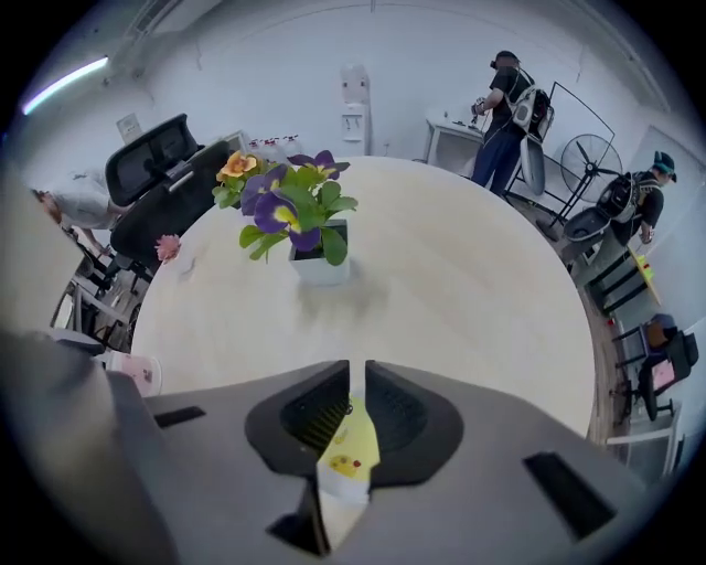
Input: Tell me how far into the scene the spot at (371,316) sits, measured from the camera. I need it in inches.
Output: about 8.1 in
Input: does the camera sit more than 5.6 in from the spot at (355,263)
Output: yep
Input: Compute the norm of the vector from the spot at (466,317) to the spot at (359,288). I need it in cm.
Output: about 15.0 cm
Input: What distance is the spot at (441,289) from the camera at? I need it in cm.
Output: about 22.0 cm
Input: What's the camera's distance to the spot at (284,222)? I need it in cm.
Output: about 12.7 cm
